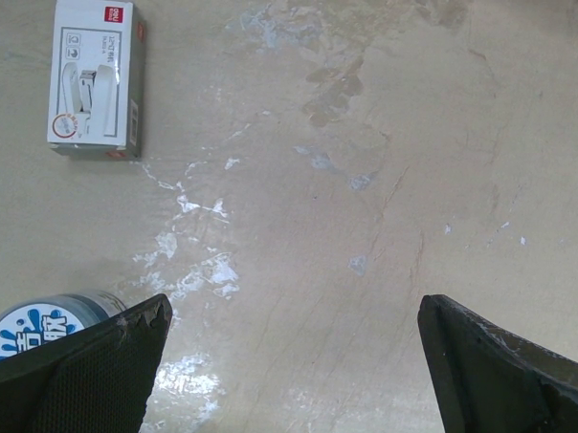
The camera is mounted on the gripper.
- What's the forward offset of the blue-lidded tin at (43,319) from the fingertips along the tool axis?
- 4.6 centimeters
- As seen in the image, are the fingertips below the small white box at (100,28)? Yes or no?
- yes
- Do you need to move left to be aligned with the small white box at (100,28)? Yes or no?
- yes
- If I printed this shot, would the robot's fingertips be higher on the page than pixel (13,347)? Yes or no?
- yes
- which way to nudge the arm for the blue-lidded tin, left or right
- left
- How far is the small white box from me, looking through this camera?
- 29.4 centimeters
